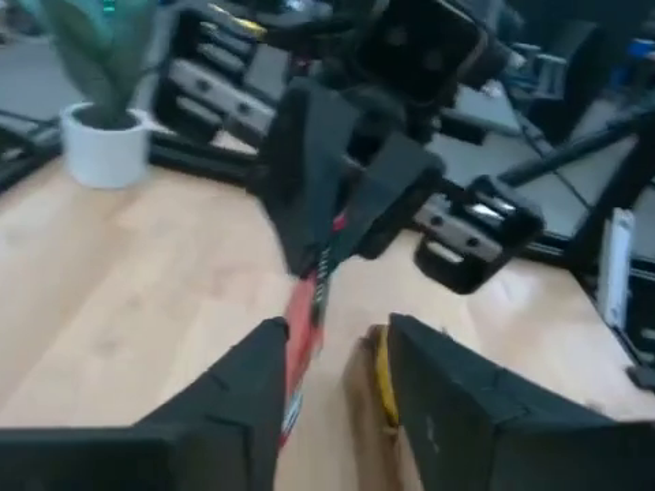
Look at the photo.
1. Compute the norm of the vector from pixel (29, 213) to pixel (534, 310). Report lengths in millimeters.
581 mm.
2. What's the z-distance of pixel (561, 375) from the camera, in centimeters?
45.8 cm.
